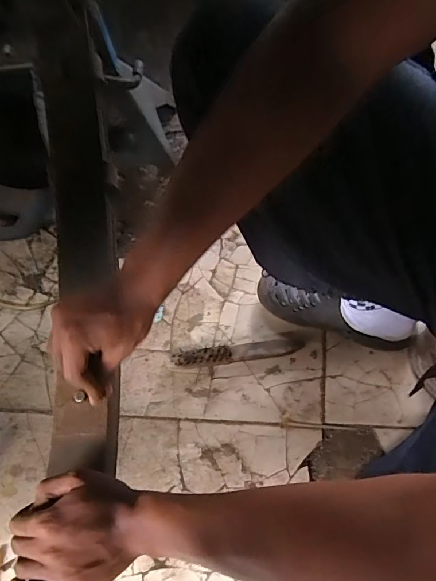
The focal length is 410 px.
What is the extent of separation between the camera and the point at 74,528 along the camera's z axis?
13.09 inches

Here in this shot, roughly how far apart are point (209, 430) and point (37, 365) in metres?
0.322

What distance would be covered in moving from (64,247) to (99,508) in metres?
0.296

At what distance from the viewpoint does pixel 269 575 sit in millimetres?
242

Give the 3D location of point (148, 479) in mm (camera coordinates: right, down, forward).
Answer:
(-113, 319, 624)

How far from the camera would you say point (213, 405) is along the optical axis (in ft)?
2.174

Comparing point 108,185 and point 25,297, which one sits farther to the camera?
point 25,297

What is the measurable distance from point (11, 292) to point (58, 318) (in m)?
0.449

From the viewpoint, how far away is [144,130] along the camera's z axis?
83.0cm

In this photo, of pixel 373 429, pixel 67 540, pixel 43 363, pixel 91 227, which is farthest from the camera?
pixel 43 363

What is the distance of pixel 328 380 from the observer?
653 millimetres

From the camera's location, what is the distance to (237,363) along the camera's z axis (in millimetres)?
686

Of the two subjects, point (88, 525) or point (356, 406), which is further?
point (356, 406)

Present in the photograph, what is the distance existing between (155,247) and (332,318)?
345 mm

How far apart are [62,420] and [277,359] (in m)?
0.362

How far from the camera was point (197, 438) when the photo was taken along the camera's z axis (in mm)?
644

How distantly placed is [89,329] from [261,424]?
37.2cm

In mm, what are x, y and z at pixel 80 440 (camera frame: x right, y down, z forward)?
(-147, 170, 423)

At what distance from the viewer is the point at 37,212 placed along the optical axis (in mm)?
803

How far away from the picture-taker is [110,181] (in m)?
0.523

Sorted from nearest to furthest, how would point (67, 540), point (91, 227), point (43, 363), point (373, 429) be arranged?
point (67, 540), point (91, 227), point (373, 429), point (43, 363)

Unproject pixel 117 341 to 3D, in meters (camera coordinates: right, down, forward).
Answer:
(-0.096, 0.060, 0.402)

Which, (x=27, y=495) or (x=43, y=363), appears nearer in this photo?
(x=27, y=495)
